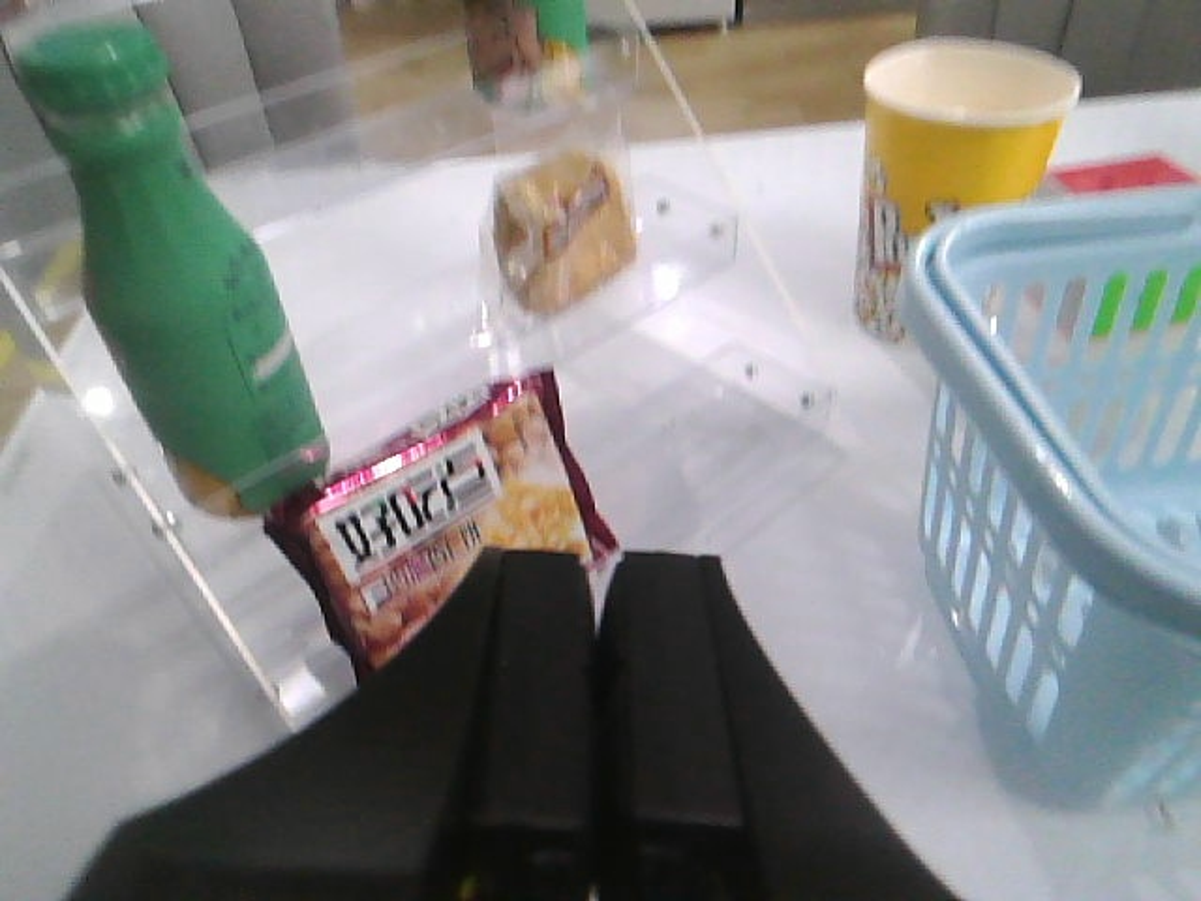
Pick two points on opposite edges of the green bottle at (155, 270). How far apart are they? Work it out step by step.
Real span ≈ 6.1 cm
Opposite edges: (86, 305), (242, 228)
Apparent span = √((242 − 86)² + (305 − 228)²) = 174 px
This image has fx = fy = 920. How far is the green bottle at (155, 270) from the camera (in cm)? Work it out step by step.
Distance = focal length × real span ÷ apparent span = 920 × 6.1 ÷ 174 = 32.3 cm
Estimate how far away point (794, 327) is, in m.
0.66
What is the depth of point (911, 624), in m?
0.46
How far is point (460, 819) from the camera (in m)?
0.07
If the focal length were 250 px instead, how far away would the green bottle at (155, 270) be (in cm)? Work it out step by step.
Distance = focal length × real span ÷ apparent span = 250 × 6.1 ÷ 174 = 8.8 cm
